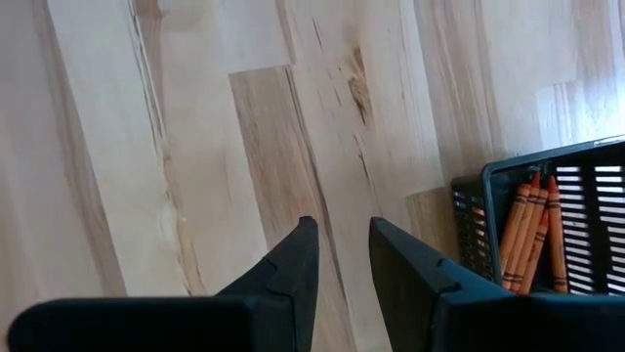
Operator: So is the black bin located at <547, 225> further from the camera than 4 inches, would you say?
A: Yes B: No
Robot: A
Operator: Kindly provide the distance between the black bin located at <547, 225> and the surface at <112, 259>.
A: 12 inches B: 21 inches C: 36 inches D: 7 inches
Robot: A
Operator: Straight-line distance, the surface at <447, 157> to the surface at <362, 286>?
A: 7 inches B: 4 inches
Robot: B
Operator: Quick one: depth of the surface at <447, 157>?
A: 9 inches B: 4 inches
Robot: A
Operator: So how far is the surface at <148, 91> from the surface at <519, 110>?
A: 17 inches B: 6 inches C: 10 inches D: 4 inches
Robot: C
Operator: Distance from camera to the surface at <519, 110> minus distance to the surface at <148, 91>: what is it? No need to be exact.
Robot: 2 inches
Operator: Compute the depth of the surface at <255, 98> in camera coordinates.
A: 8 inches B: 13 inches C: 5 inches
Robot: A
